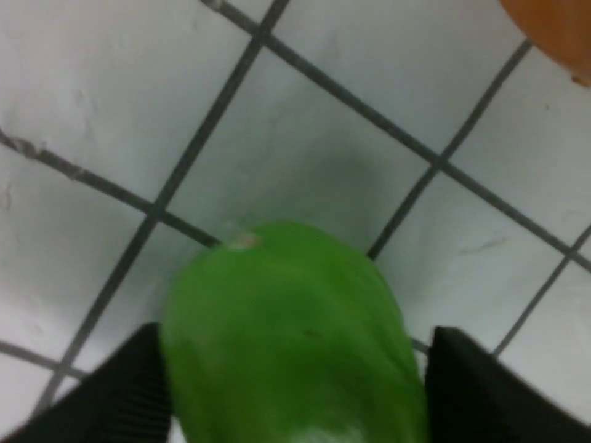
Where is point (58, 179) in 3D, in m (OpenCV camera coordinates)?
(-0.045, -0.008, 0.105)

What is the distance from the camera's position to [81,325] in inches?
4.57

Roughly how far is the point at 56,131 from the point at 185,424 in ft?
0.189

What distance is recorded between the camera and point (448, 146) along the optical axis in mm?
126

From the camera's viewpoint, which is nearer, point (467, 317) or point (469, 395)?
point (469, 395)

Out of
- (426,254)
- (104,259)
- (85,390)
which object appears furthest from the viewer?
(426,254)

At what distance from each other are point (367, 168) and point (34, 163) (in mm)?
67

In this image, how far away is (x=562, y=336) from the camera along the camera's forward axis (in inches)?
6.06

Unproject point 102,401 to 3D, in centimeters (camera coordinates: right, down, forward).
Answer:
(-2.9, 2.7, 8.3)

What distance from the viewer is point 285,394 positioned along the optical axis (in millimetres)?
90

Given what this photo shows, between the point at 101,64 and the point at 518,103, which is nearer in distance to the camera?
the point at 101,64

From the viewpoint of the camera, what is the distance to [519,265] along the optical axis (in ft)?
0.466

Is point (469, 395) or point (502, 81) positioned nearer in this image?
point (469, 395)

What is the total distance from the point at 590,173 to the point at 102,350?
0.401 feet

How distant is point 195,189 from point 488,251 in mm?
74

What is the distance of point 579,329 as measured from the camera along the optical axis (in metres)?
0.155

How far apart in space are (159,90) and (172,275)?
3.8 centimetres

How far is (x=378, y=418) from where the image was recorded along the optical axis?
0.094 metres

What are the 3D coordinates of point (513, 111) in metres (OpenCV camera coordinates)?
(0.049, -0.025, 0.127)

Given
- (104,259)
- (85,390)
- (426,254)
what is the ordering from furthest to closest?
(426,254), (104,259), (85,390)

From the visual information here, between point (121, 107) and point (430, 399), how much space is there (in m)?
0.082

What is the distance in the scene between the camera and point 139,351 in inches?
3.94

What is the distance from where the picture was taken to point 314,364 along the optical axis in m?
0.092
